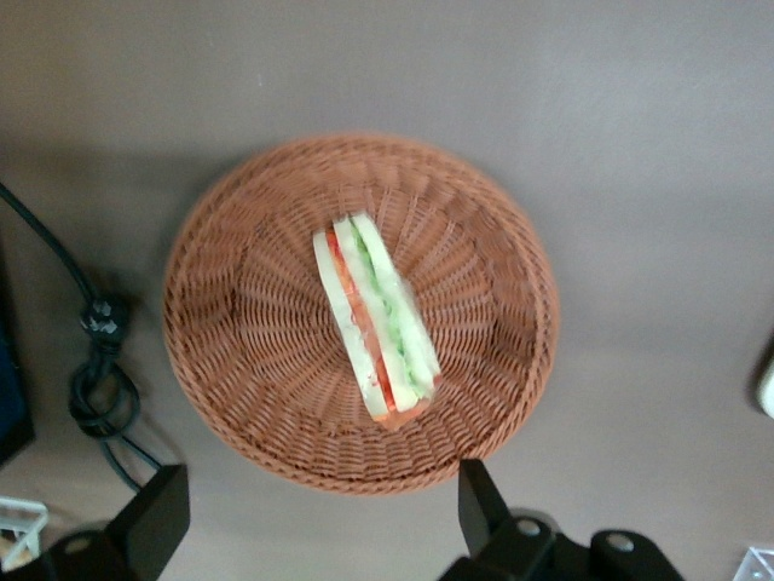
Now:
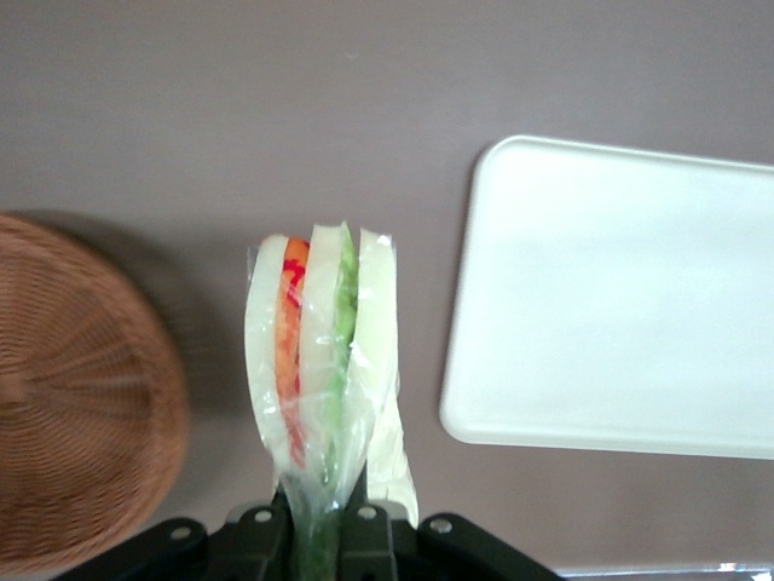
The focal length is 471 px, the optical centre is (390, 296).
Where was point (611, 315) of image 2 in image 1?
out of view
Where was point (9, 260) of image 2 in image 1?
[388, 197]
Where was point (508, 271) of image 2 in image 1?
out of view
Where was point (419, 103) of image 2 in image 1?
out of view
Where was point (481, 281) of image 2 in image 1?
out of view
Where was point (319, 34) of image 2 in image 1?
out of view
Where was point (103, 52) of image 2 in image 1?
out of view
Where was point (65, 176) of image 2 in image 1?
[454, 113]
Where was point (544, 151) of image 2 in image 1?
out of view
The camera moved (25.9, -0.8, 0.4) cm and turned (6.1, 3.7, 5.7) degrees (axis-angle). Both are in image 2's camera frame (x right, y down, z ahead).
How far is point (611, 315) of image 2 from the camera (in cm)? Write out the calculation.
Same point in image 1: out of view, so can't triangulate
Depth by eye: about 41.1 cm
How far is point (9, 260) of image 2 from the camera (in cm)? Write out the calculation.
Same point in image 1: (388, 197)
Lens distortion: small
Corrected for the turn = (388, 197) rotated by (-6.1, -3.7, -5.7) degrees = (351, 250)
Parallax in x = 351 - 9 = 342 px
Pixels from centre = 351 - 390 = -39 px
Depth = (focal length * move right - pixels from centre * move ahead) / parallax = (471 * 25.9 - (-39) * 0.4) / 342 = (12198.9 - (-15.6)) / 342 = 12214.5 / 342 = 35.7 cm
